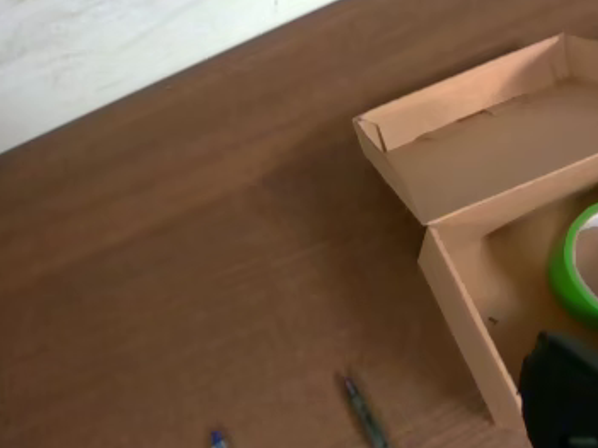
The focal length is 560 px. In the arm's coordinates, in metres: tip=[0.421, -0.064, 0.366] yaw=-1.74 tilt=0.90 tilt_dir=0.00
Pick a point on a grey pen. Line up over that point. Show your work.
Grey pen: at (373, 431)
Where the gripper would land: (361, 403)
Gap right in the picture ≈ 0.008 m
Gap up in the picture ≈ -0.020 m
Picture right, in the arm's axes = (cos(yaw), sin(yaw)) = (cos(-1.74), sin(-1.74)) = (-0.168, -0.986)
Picture up, in the arm's axes = (-sin(yaw), cos(yaw)) = (0.986, -0.168)
Move = gap right × picture right + gap up × picture up = 0.008 × (-0.168, -0.986) + (-0.020) × (0.986, -0.168) = (-0.021, -0.005) m
New position = tip + move = (0.421, -0.064) + (-0.021, -0.005) = (0.400, -0.069) m
Length of the move = √((-0.021)² + (-0.005)²) = 0.022 m
Lined up already (within 0.02 m)? 0.022 ≥ 0.02, so no
